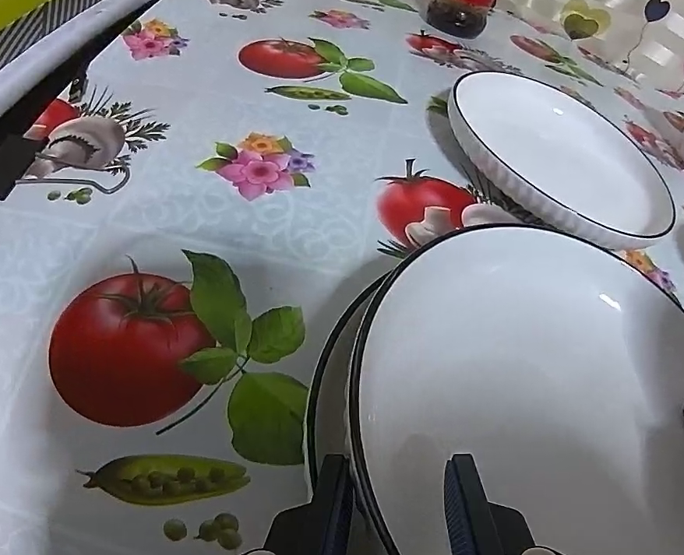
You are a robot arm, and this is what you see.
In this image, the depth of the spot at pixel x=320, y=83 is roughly 32.1cm.
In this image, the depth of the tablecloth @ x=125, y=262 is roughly 19.6cm.
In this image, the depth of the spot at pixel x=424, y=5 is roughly 52.7cm.
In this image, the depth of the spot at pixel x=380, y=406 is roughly 14.1cm.
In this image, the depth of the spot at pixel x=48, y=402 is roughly 15.1cm.
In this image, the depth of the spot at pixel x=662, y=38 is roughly 53.5cm.
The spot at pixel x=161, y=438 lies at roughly 15.3cm from the camera.
